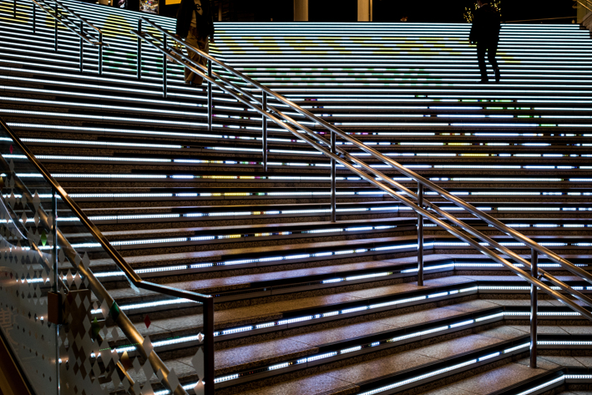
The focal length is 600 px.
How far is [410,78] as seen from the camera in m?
10.6

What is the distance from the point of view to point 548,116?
899cm

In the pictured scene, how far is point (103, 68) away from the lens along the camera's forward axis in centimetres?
916

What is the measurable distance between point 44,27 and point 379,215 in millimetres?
7453

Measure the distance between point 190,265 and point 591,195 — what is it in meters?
5.00

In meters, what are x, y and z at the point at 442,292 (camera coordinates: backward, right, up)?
(-5.50, 1.36, -0.88)

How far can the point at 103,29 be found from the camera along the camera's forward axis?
11.7 m

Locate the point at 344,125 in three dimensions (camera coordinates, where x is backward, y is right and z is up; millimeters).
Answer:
(-8596, 697, 1029)

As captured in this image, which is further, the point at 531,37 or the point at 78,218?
the point at 531,37

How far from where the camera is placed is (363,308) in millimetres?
4924

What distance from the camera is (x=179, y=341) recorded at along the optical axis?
2.14 meters

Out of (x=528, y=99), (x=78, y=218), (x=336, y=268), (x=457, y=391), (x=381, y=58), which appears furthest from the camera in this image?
(x=381, y=58)

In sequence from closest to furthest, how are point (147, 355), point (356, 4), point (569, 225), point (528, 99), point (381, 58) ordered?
point (147, 355), point (569, 225), point (528, 99), point (381, 58), point (356, 4)

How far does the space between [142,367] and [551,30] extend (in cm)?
1377

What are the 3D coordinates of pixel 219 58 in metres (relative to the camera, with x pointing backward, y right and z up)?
(-11.38, -1.43, 2.61)

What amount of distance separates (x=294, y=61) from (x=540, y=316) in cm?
739

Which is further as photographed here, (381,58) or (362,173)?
(381,58)

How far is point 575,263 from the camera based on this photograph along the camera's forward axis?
6.19m

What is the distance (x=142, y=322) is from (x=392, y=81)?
8.71 m

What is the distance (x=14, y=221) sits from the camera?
351 centimetres

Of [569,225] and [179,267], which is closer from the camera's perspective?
[179,267]

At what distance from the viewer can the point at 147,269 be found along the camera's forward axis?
4.71 metres

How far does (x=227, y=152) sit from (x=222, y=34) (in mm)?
7361
